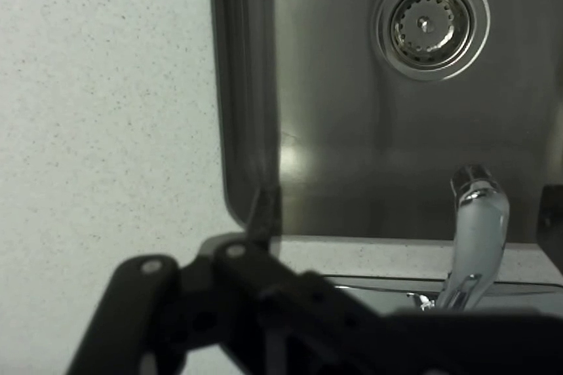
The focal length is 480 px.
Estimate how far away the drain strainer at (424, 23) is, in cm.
51.0
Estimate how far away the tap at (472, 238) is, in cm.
25.5
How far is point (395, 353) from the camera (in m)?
0.075
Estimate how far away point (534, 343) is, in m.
0.088
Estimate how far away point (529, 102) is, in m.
0.525
